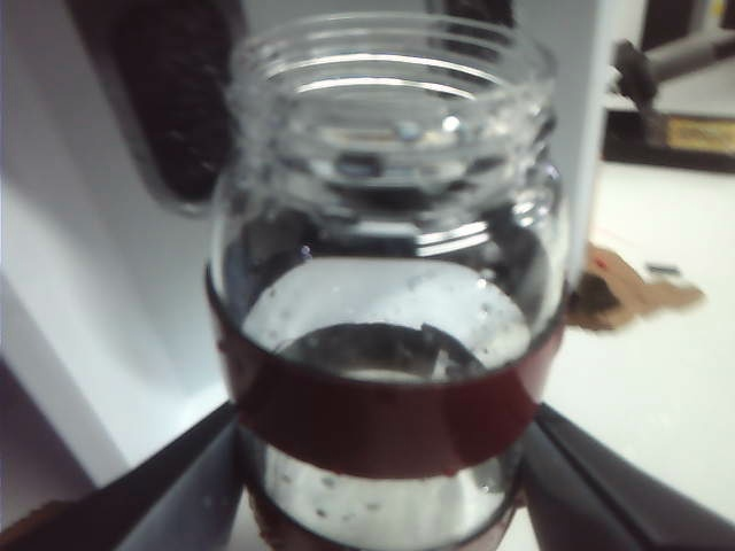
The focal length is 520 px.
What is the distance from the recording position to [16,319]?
16.3cm

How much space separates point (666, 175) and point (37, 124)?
0.421 metres

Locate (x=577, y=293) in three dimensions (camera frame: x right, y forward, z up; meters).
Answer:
(0.121, 0.317, -0.010)

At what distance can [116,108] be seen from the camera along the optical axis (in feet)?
0.492

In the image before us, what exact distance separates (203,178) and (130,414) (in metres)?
0.105

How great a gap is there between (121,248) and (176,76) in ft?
0.237

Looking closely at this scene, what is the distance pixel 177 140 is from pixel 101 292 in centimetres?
7.2

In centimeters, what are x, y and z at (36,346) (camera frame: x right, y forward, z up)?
(-11.1, 17.0, -2.2)

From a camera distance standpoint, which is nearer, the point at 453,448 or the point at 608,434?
the point at 453,448

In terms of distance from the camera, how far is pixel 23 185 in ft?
0.513

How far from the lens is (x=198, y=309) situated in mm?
243

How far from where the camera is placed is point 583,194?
10.88 inches

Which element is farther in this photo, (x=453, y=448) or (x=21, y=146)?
(x=21, y=146)

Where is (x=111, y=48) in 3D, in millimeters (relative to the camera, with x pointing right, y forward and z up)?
(-72, 142, 62)

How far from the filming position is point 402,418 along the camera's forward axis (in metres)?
0.075

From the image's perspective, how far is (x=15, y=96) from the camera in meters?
0.144

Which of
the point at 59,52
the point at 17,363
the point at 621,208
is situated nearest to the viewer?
the point at 59,52

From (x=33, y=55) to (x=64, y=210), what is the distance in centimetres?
4.9

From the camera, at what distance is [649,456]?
0.234 m

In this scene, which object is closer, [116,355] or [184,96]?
[184,96]

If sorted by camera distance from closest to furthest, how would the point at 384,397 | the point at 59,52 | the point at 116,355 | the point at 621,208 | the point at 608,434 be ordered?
the point at 384,397 < the point at 59,52 < the point at 116,355 < the point at 608,434 < the point at 621,208

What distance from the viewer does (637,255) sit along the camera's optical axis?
34.1 centimetres

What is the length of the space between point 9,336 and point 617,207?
37.5 cm
